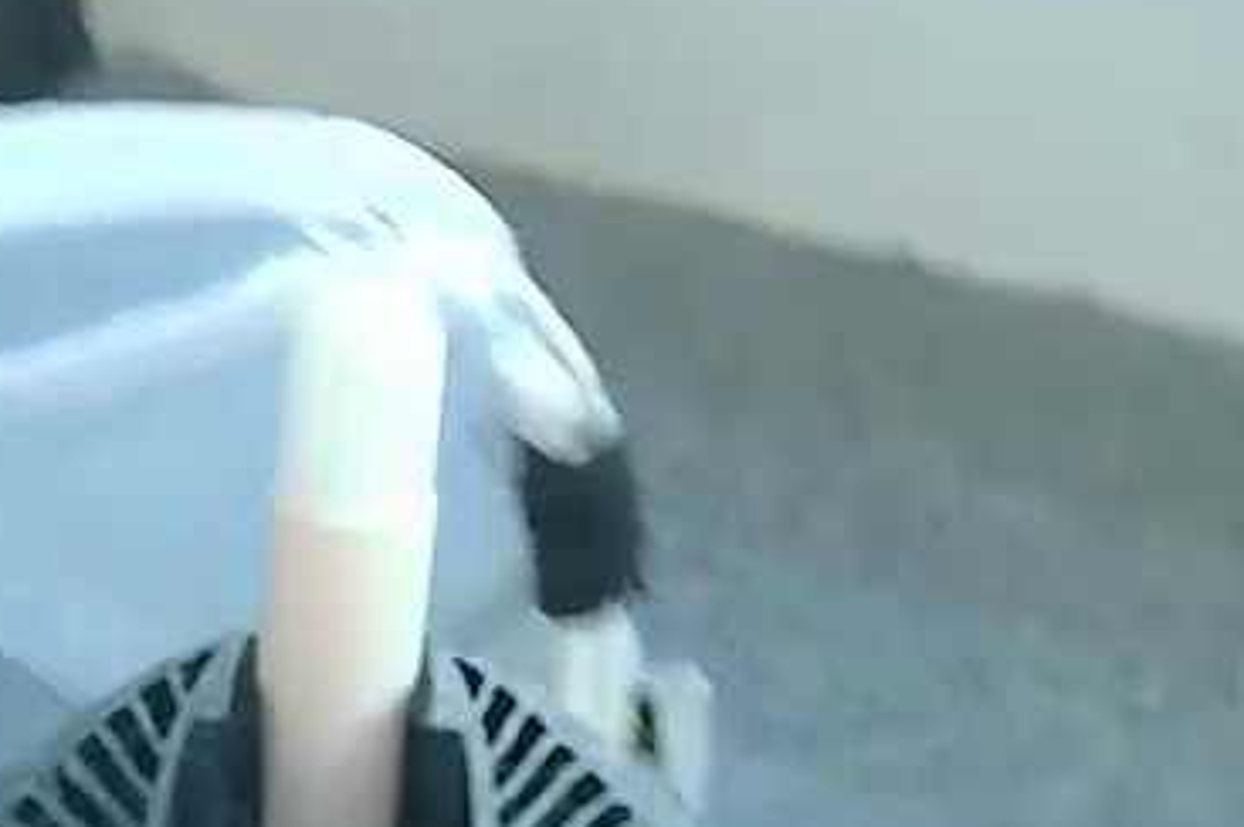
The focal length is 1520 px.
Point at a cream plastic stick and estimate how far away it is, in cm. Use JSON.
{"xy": [354, 455], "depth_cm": 12.0}
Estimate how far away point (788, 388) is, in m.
0.491
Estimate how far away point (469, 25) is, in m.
0.631
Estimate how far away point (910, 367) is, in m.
0.492
